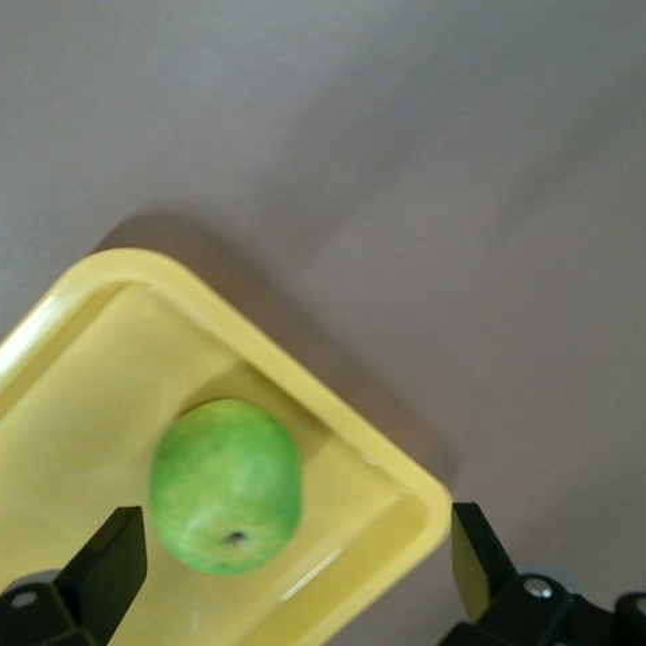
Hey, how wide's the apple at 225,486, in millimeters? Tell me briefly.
From the image, the width of the apple at 225,486 is estimated at 74 mm.
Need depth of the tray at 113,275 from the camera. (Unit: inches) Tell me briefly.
The estimated depth of the tray at 113,275 from the camera is 8.8 in.
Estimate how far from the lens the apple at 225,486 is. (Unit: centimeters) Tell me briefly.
The apple at 225,486 lies at roughly 23.3 cm from the camera.
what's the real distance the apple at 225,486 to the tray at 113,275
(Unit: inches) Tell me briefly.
Measured point to point, the apple at 225,486 and the tray at 113,275 are 4.1 in apart.
